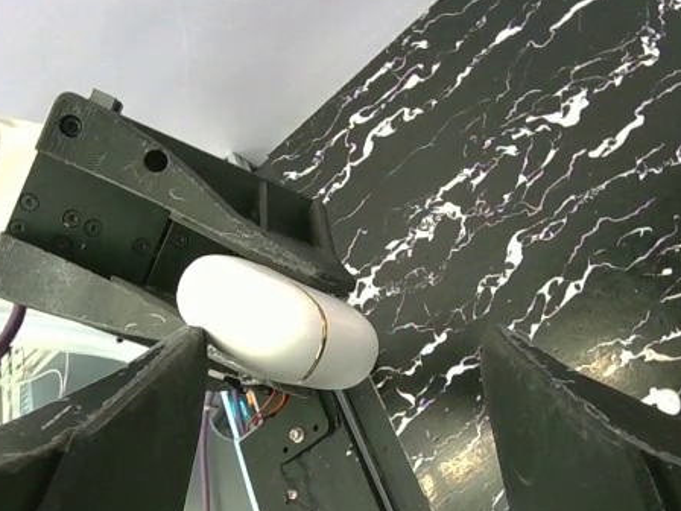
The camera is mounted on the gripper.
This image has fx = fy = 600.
Input: How far from the camera would you say the case near [274, 324] is?
Output: approximately 14.1 cm
Input: Measure longest side of the case near [274, 324].
Output: approximately 5.6 cm
Input: Ignore everything else; how wide is the case near [274, 324]?
Output: approximately 2.6 cm
